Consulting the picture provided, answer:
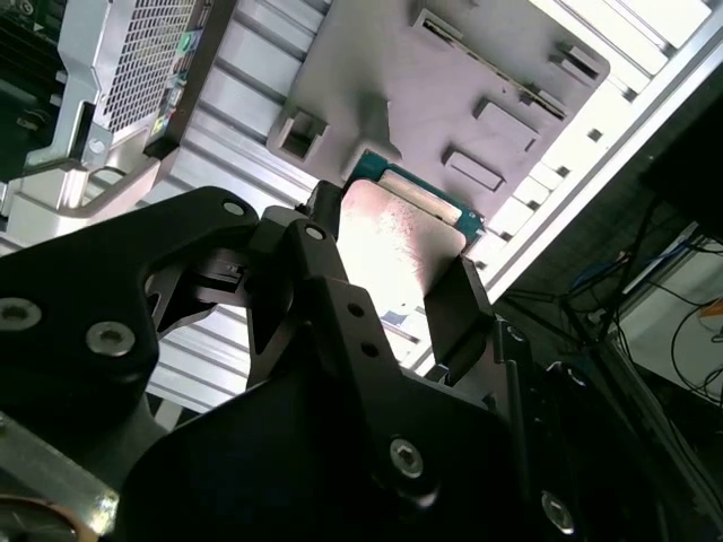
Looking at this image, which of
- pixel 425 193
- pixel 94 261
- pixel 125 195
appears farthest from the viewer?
pixel 125 195

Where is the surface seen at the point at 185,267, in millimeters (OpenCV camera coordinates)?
(-37, 0, 95)

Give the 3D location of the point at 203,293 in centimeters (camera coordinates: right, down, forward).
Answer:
(-3.7, 0.6, 10.7)

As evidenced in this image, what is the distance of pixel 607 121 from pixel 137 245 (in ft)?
1.359

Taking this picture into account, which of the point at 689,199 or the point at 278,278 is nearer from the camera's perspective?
the point at 278,278

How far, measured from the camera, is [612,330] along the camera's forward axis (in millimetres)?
1239

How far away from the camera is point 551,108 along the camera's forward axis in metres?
0.352

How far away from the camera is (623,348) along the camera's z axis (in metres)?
1.156

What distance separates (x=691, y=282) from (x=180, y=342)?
4.600ft

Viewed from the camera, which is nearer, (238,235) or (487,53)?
(238,235)

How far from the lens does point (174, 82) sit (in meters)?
0.338

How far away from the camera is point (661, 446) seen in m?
1.089

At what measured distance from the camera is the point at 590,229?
53.87 inches

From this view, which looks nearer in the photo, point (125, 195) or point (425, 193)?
point (425, 193)

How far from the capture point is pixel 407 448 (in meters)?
0.066

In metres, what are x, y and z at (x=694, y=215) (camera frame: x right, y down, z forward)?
(0.825, -0.130, 1.092)

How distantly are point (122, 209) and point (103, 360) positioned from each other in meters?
0.297

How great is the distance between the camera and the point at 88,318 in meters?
0.066

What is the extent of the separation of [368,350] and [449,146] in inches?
13.44

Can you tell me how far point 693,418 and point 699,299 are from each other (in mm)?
641

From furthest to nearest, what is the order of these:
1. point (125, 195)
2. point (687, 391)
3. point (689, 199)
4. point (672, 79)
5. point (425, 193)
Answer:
point (687, 391) → point (689, 199) → point (672, 79) → point (125, 195) → point (425, 193)

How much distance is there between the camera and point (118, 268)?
0.077 metres

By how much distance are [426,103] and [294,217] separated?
0.286 metres
